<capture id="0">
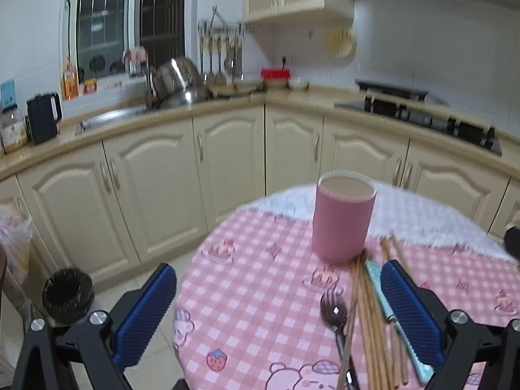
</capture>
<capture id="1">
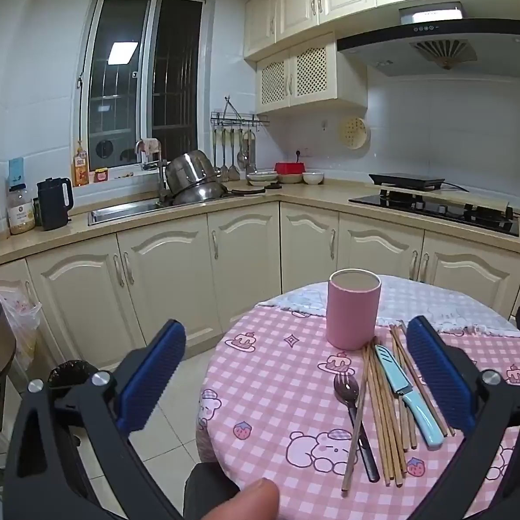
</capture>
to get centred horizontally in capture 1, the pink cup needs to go left.
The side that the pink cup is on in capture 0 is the right.
